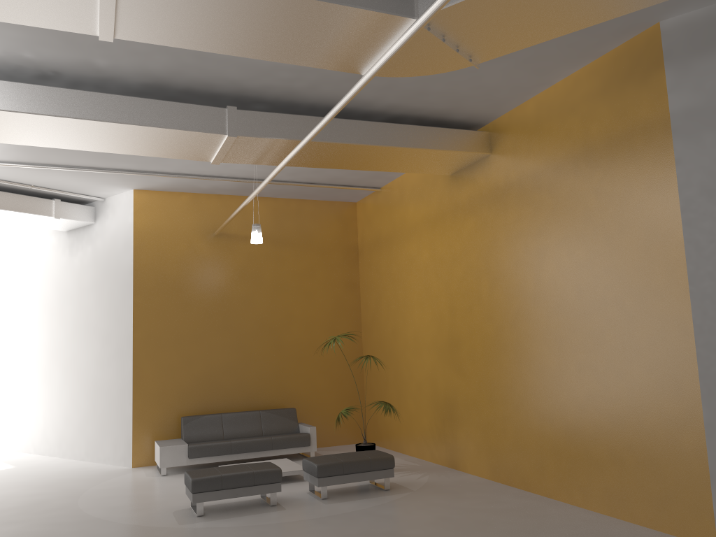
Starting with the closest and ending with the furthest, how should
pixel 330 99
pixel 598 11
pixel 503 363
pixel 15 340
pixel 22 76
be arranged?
1. pixel 598 11
2. pixel 22 76
3. pixel 330 99
4. pixel 503 363
5. pixel 15 340

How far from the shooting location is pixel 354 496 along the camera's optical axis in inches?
285

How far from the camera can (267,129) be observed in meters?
6.74

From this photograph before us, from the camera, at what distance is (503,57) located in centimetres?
612

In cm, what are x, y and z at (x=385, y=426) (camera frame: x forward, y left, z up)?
(1062, -47, -270)

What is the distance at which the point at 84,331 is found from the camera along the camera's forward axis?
35.8ft

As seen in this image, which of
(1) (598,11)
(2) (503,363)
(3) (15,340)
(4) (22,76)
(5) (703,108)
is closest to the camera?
(1) (598,11)

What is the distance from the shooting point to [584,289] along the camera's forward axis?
636cm

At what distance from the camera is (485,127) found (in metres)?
8.00

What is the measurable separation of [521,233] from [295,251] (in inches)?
199

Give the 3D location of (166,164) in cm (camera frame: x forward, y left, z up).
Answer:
(908, 280, 152)

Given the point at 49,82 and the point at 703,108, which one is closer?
the point at 703,108

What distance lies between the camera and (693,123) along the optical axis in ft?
17.4

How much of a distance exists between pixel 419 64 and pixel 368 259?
20.5 feet

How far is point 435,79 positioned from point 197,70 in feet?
8.03

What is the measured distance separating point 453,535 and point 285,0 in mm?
4669

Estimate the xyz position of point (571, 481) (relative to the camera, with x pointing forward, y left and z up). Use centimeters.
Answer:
(650, -224, -223)

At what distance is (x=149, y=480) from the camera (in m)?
8.69

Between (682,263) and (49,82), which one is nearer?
(682,263)

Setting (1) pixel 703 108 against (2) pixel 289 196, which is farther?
(2) pixel 289 196

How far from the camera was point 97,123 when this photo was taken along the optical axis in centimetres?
613

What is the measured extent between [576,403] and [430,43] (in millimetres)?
3914

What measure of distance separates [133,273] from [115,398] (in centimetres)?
208
